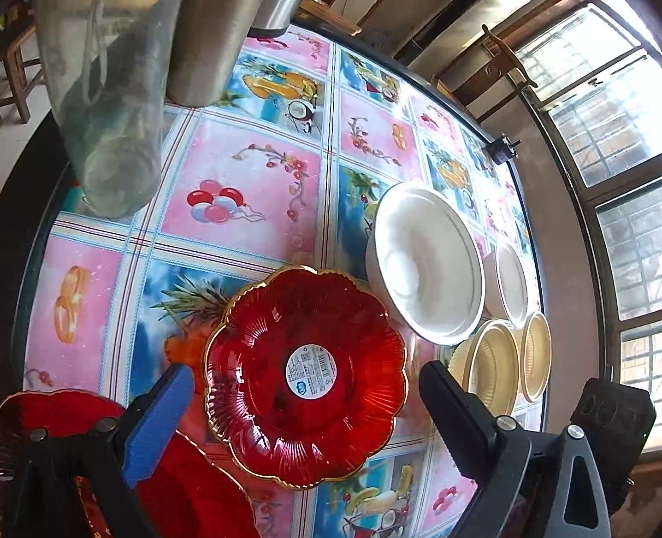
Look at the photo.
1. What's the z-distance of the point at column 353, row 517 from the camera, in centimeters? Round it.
It's roughly 19 cm from the lens.
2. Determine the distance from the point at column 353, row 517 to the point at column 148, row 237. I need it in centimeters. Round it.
I'd say 30 cm.
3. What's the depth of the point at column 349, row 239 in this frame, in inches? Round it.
10 in.
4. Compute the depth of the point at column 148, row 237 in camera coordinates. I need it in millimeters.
Roughly 174 mm.
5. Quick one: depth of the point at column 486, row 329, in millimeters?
It's roughly 264 mm from the lens.
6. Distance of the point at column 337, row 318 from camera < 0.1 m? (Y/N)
N
